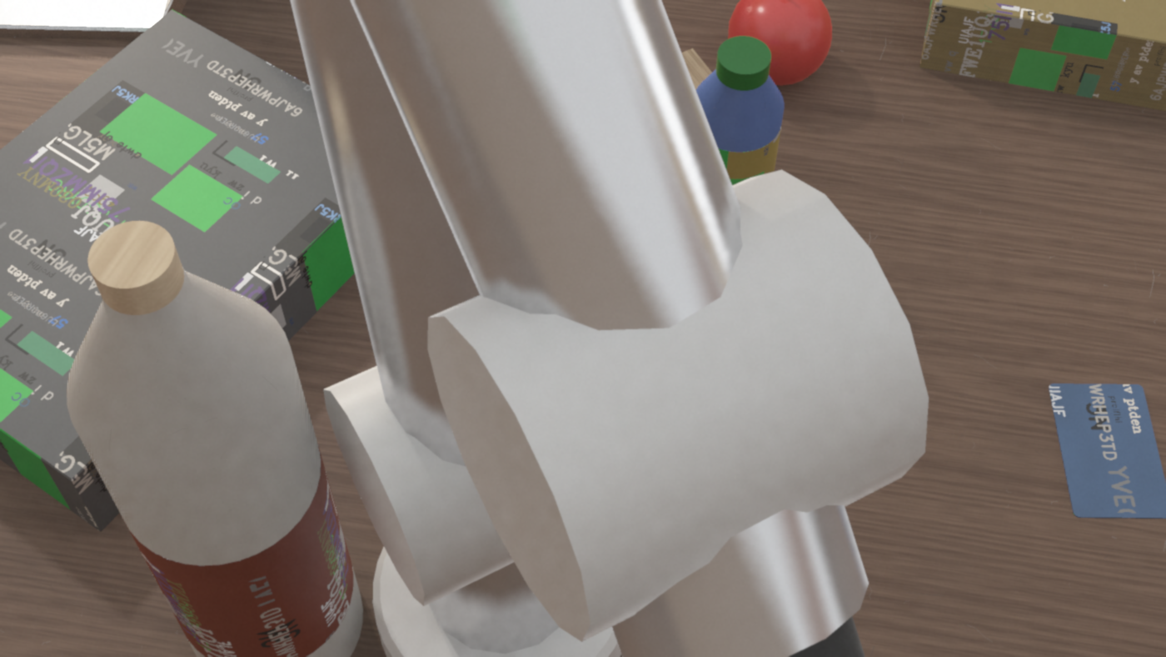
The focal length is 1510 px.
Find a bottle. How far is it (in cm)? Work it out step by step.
Pixel: (211, 455)
Edges: (101, 478), (310, 418)
Apparent size = √((310 - 101)² + (478 - 418)²) = 217 px
Actual size ≈ 8.4 cm
Distance from the camera = focal length × actual size / apparent size = 1510 × 8.4 / 217 = 58.5 cm
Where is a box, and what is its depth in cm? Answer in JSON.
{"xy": [176, 168], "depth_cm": 88.4}
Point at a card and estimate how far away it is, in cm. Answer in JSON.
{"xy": [1108, 451], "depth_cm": 84.0}
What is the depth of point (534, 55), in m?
0.370
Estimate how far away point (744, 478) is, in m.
0.393
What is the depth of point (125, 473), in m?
0.573
